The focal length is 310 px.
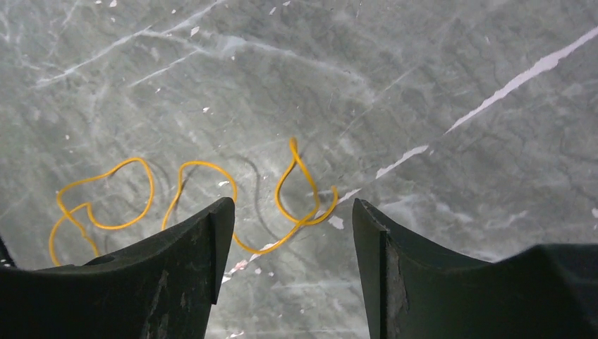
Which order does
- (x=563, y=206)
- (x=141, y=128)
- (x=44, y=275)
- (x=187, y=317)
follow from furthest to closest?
1. (x=141, y=128)
2. (x=563, y=206)
3. (x=187, y=317)
4. (x=44, y=275)

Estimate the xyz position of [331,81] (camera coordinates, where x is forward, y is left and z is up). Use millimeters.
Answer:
(168, -15, 47)

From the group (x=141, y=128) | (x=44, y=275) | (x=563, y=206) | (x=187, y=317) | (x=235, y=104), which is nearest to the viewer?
(x=44, y=275)

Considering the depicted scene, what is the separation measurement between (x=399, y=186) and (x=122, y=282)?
135 millimetres

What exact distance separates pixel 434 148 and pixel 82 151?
239mm

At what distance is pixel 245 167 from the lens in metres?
0.187

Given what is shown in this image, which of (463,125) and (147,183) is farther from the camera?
(147,183)

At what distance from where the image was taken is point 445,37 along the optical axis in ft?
0.493

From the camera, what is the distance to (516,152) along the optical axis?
0.146 meters

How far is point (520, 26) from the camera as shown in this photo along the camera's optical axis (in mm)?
141

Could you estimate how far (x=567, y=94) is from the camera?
138 mm

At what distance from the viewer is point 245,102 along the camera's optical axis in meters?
0.183

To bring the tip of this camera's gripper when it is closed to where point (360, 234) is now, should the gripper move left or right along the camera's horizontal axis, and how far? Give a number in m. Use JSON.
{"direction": "right", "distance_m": 0.029}

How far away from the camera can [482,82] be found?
0.147m

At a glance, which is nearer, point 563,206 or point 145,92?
point 563,206

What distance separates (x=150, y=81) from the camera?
0.659ft

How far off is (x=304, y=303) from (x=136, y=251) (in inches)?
4.88

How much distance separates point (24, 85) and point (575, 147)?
35.8 centimetres

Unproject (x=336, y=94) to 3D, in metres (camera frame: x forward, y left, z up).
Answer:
(0.168, -0.017, 0.040)

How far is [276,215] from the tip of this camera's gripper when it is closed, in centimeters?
3.8

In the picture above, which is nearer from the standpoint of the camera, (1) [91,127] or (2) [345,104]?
(2) [345,104]

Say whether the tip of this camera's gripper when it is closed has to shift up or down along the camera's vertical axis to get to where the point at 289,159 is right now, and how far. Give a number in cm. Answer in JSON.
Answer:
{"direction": "up", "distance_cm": 2.3}

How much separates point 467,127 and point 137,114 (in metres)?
0.202

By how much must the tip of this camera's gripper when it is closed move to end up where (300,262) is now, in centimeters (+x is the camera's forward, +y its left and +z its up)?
(3.3, -0.3, -3.7)

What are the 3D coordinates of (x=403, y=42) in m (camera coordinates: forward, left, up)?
(0.156, -0.051, 0.064)

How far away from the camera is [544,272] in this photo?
0.119 ft

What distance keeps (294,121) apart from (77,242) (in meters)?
0.196
